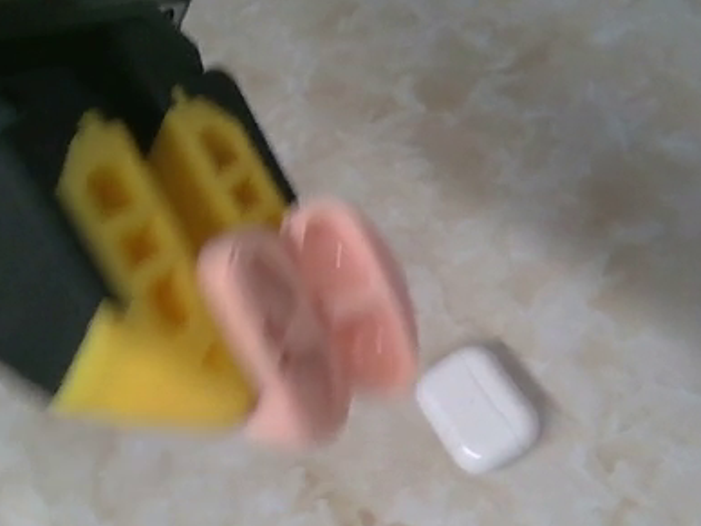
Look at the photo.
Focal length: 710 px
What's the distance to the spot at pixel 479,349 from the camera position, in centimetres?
About 34.5 cm
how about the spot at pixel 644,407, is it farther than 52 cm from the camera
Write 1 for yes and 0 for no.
0
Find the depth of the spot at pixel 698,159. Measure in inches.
About 14.9 in
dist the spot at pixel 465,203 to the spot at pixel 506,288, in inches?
About 2.4 in
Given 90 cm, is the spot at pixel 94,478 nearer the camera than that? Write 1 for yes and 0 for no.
1
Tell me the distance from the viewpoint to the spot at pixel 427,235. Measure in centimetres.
About 40.5 cm
